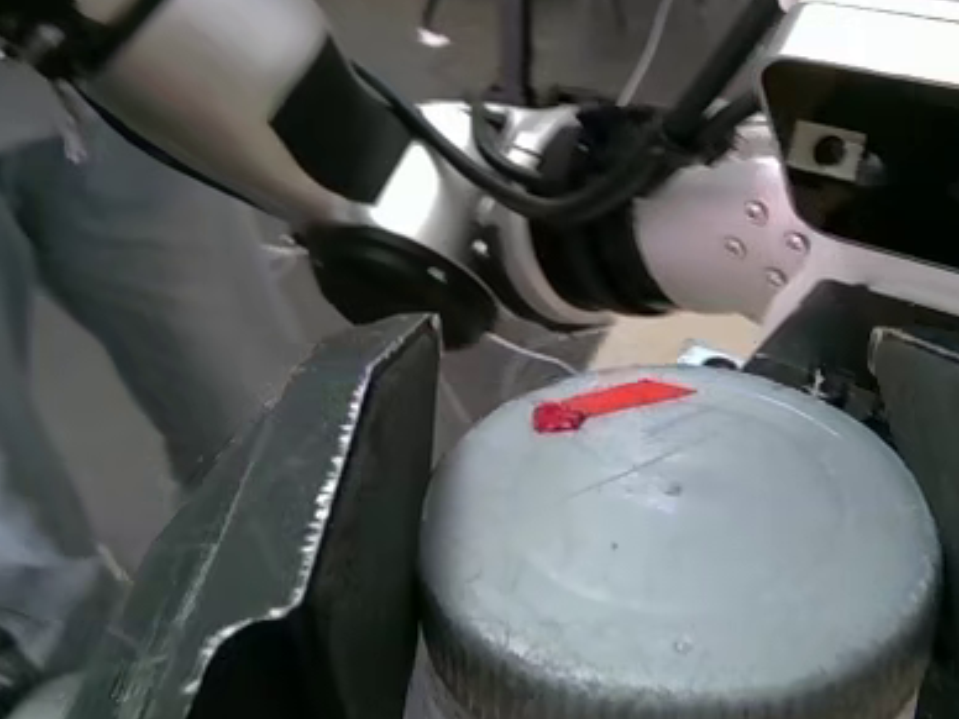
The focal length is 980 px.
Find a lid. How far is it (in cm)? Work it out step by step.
Pixel: (675, 574)
Edges: (420, 525), (934, 630)
Apparent span = √((934 − 420)² + (630 − 525)²) = 525 px
Actual span ≈ 4.2 cm
Distance from the camera = focal length × actual span ÷ apparent span = 980 × 4.2 ÷ 525 = 7.8 cm
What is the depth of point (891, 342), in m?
0.103
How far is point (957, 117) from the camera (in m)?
0.115
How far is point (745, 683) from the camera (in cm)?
6.8
